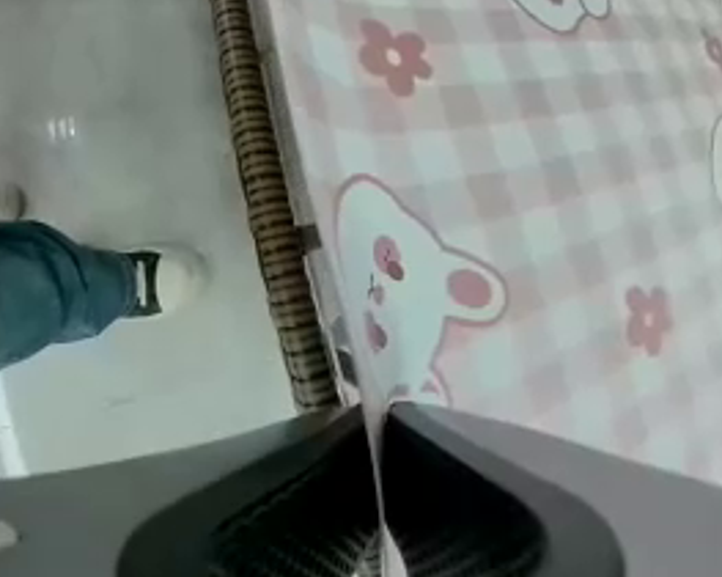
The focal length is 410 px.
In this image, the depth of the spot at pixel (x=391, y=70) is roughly fifteen centimetres.
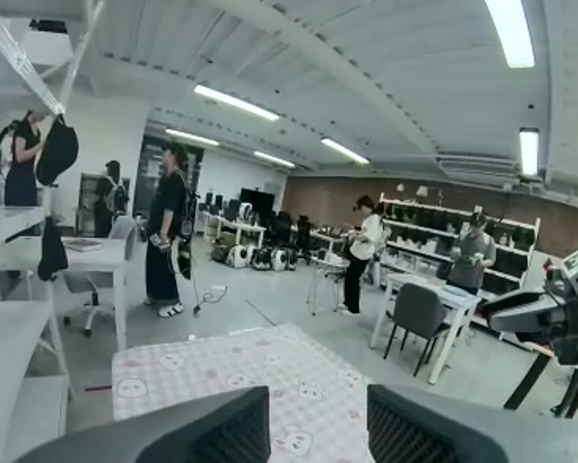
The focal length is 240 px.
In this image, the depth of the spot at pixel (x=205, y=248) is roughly four hundred ninety-seven centimetres.
